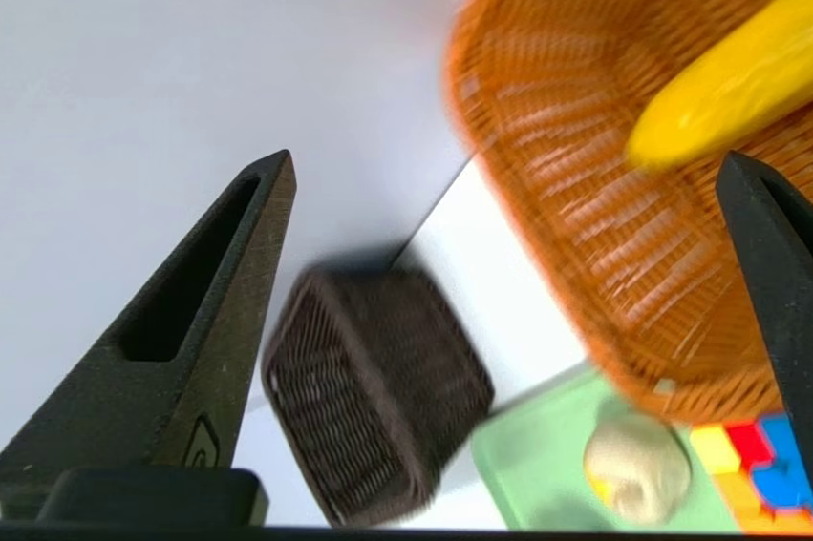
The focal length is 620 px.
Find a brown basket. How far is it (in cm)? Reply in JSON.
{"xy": [374, 375], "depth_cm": 44.0}
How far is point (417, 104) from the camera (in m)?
0.36
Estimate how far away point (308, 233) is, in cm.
45.4
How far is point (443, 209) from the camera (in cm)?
50.8
